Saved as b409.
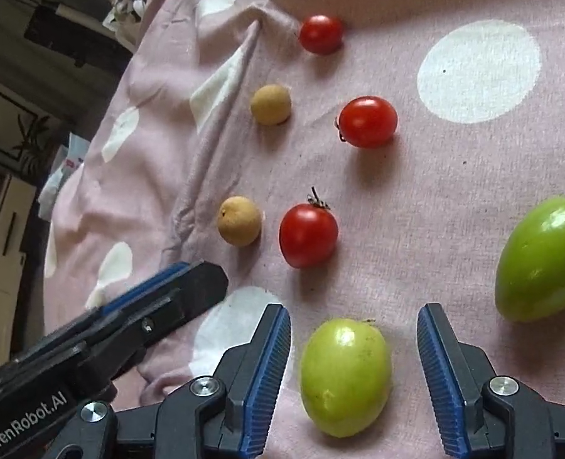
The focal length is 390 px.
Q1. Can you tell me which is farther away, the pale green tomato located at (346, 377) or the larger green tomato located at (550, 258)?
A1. pale green tomato

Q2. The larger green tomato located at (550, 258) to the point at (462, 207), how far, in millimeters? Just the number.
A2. 59

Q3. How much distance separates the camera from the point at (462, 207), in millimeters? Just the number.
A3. 151

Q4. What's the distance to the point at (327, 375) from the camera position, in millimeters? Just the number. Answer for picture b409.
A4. 130

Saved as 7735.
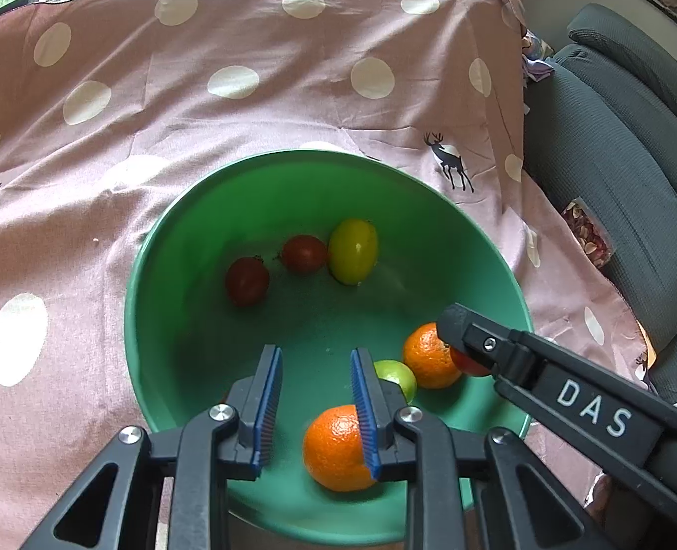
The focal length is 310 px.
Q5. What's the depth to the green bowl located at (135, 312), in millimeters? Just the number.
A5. 89

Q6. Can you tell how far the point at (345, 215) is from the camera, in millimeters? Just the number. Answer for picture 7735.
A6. 214

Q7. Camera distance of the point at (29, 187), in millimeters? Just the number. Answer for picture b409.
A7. 1766

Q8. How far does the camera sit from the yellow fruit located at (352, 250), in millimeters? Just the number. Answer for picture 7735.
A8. 208

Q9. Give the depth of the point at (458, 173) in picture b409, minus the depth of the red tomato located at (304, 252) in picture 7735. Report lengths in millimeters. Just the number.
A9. -47

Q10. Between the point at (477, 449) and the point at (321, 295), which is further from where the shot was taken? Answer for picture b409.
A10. point at (321, 295)

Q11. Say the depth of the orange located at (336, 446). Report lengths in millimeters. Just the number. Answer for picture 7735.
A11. 122

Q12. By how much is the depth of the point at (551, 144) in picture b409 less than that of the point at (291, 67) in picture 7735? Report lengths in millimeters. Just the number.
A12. 228

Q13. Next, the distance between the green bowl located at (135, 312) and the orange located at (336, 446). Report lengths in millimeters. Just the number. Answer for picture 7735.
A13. 100

